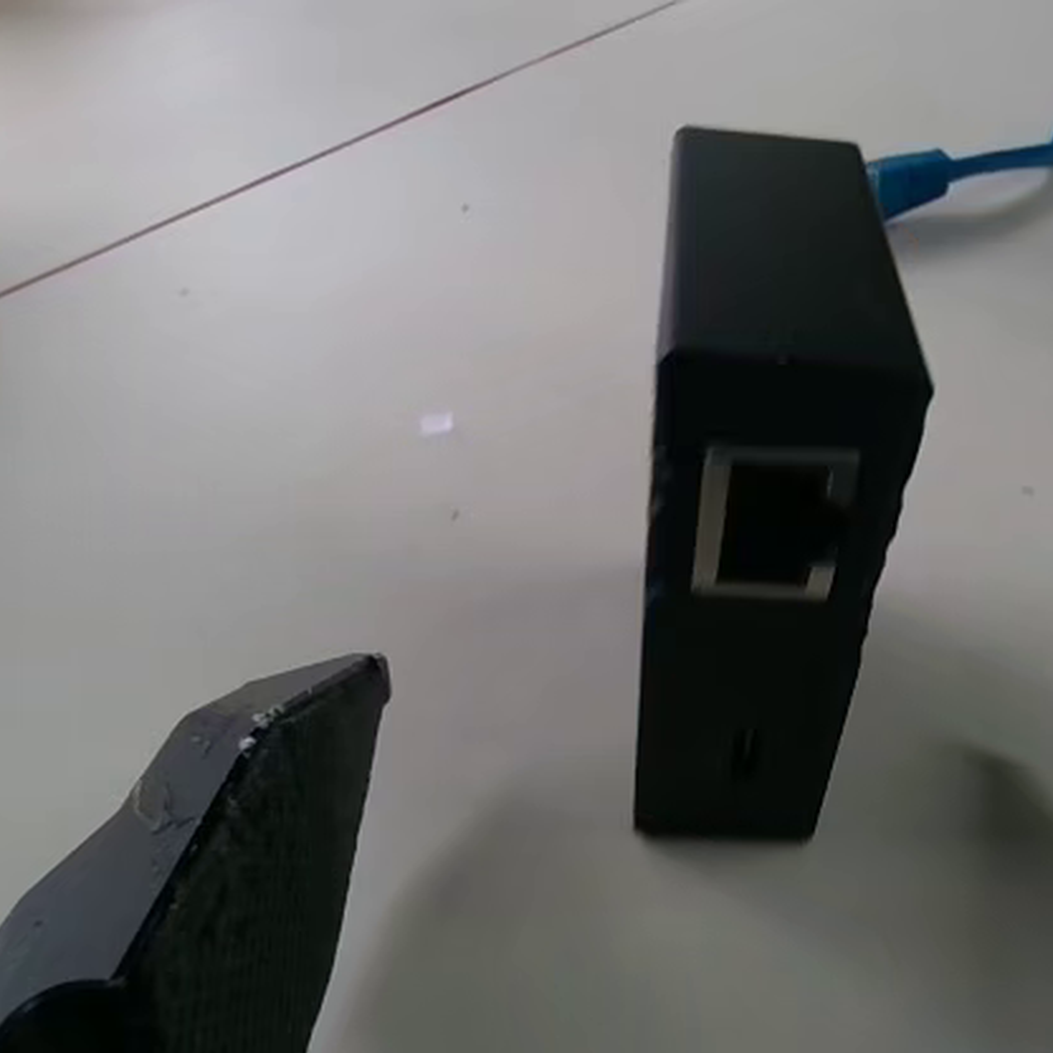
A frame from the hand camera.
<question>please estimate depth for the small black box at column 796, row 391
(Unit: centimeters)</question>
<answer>It's 7.4 centimeters away.</answer>
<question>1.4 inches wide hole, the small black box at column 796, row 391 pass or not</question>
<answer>Yes</answer>
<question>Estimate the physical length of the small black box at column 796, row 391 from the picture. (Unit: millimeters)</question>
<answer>Probably 73 millimeters.</answer>
